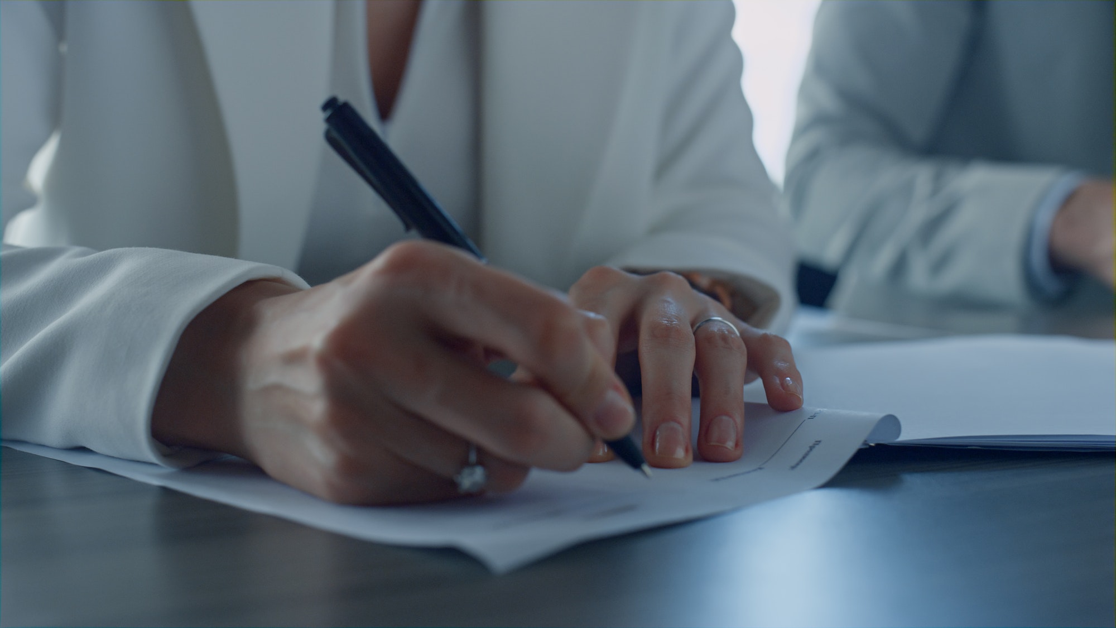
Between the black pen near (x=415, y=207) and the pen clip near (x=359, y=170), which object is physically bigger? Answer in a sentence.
Of the pen clip near (x=359, y=170) and the black pen near (x=415, y=207), the bigger one in real life is the black pen.
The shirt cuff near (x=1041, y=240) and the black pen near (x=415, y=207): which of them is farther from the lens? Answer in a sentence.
Between the shirt cuff near (x=1041, y=240) and the black pen near (x=415, y=207), the more distant from the lens is the shirt cuff.
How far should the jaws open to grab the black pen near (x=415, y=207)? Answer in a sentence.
The physical width of the black pen near (x=415, y=207) comes out to 0.3 inches.
